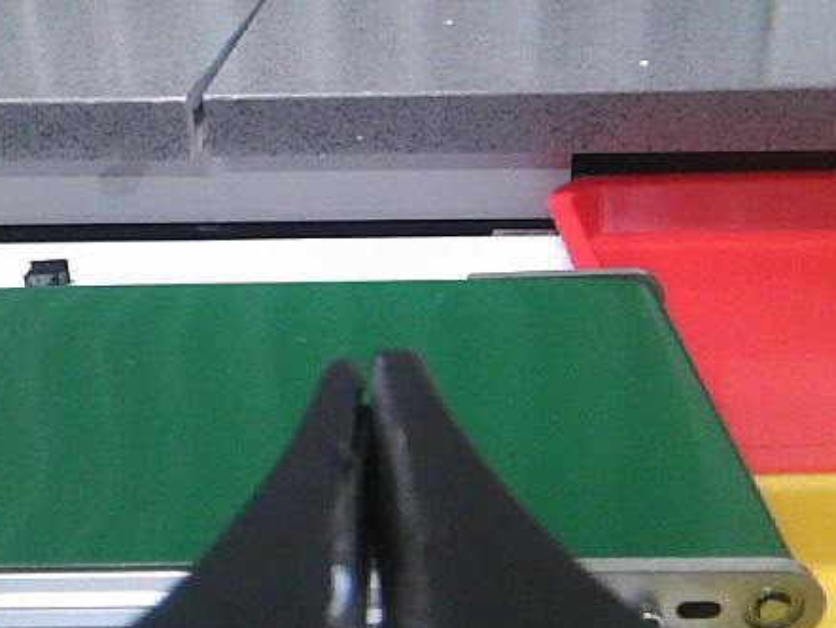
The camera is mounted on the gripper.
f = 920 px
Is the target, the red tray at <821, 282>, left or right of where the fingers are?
The answer is right.
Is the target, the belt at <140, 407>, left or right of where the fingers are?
The answer is left.
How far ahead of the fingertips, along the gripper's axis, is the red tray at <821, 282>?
About 0.333 m along the axis.
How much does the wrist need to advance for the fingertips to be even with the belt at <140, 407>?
Around 0.163 m to go.
